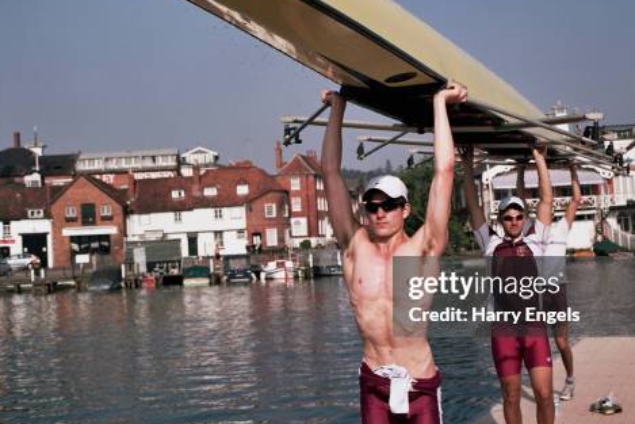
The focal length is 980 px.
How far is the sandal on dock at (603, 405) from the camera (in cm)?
1032.8
